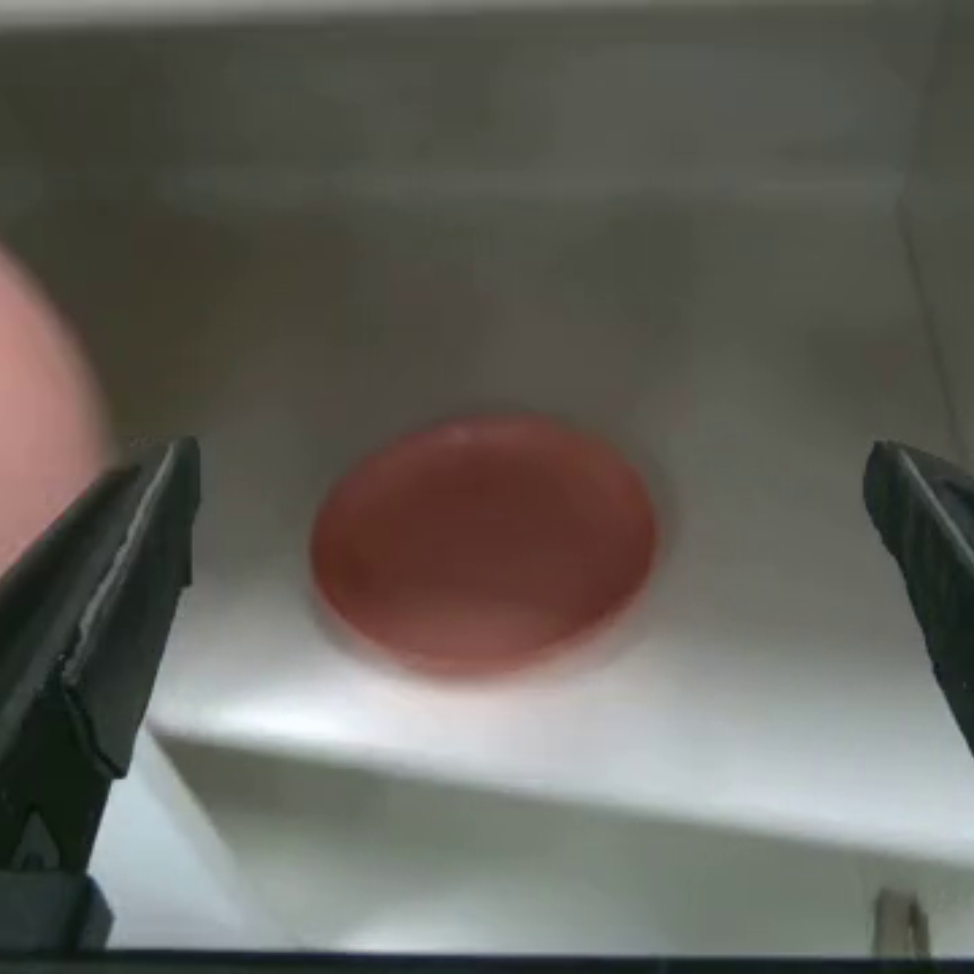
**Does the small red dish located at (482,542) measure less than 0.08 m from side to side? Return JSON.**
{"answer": false}

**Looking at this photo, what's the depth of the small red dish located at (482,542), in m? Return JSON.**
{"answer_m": 0.446}

